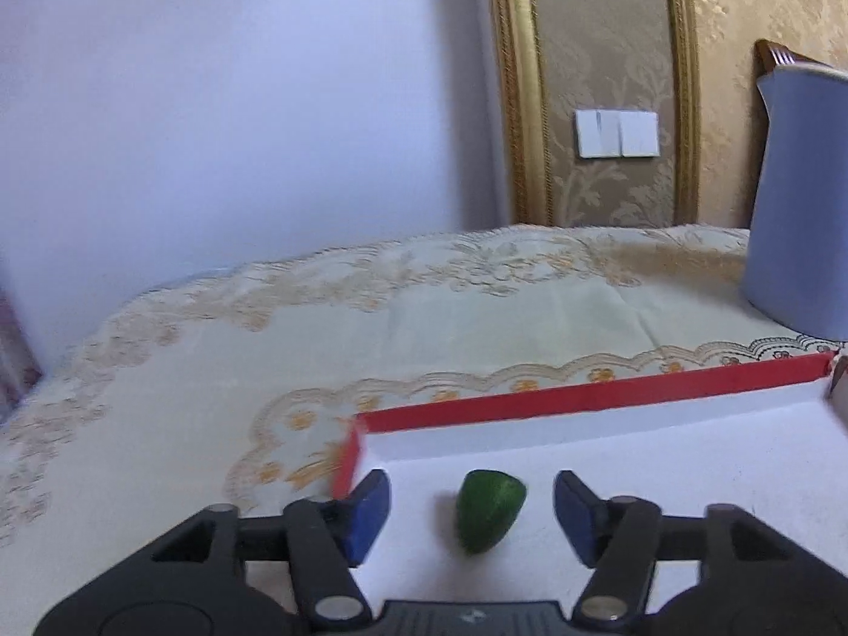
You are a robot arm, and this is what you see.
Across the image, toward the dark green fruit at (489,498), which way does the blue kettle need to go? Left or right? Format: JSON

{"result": "left"}

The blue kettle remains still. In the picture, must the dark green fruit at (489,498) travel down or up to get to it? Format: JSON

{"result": "up"}

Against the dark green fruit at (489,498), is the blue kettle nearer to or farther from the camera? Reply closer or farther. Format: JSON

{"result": "farther"}

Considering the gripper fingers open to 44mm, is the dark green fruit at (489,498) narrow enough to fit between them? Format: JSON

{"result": true}

